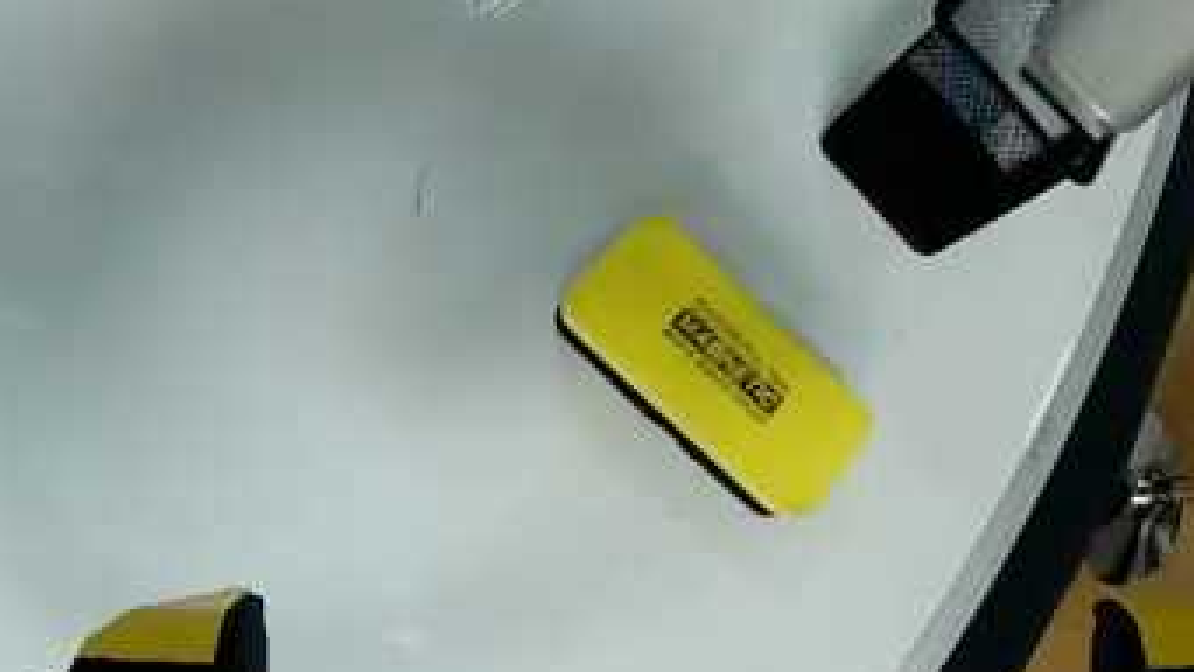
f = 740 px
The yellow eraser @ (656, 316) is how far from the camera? Roughly 9.6 inches.
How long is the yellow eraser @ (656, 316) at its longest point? Roughly 4.3 inches.
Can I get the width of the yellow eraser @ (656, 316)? Roughly 2.0 inches.
